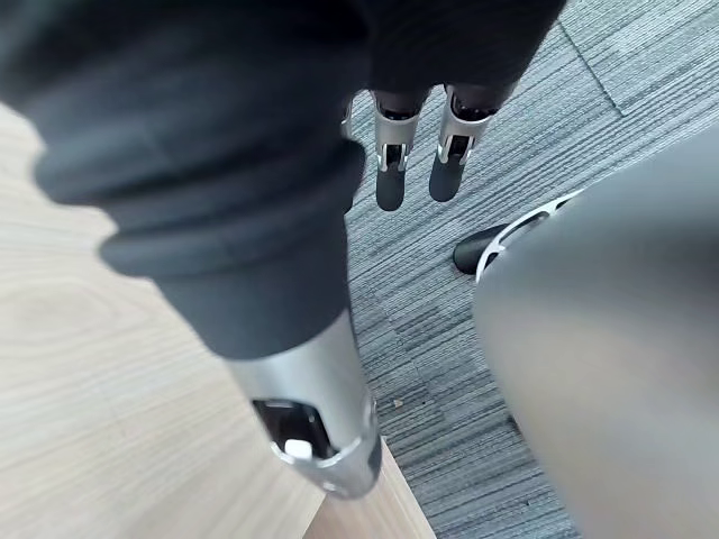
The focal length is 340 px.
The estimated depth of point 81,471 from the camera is 8 inches.
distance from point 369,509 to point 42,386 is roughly 21 inches
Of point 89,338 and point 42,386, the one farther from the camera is point 89,338.
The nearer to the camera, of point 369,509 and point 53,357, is point 53,357.
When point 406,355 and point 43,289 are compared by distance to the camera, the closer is point 43,289.
